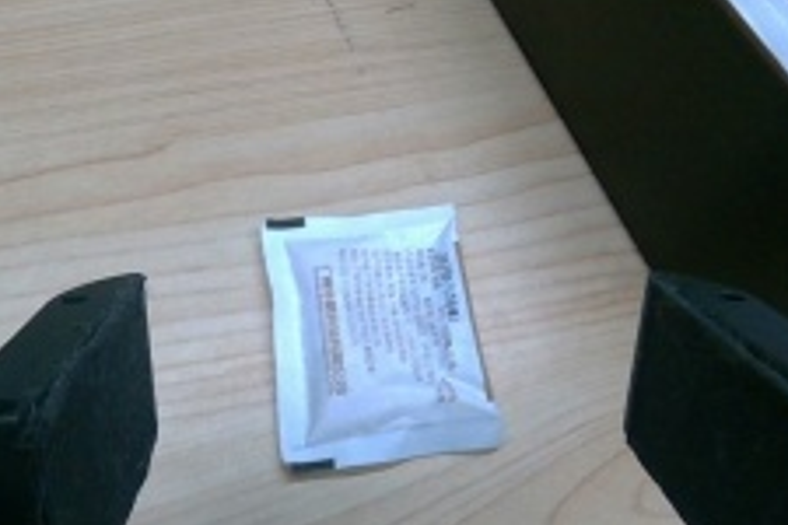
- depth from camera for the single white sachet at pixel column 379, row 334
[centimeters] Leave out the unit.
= 18.2
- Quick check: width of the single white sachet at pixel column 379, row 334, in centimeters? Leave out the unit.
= 4.8
